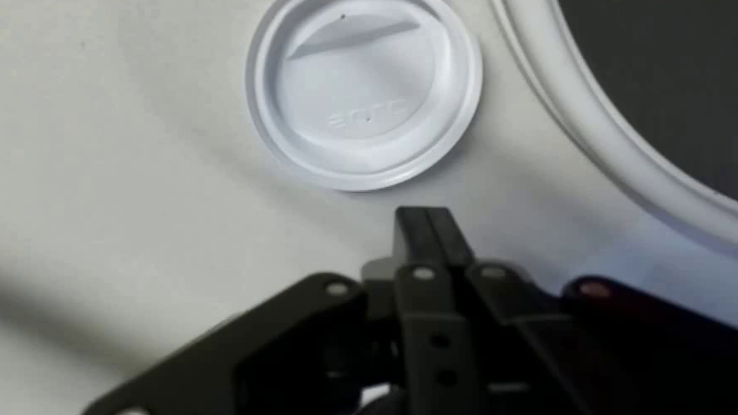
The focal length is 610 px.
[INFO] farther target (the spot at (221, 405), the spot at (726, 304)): the spot at (726, 304)
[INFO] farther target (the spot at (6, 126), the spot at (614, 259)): the spot at (614, 259)
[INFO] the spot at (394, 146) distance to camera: 26 centimeters
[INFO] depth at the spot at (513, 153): 27 centimeters
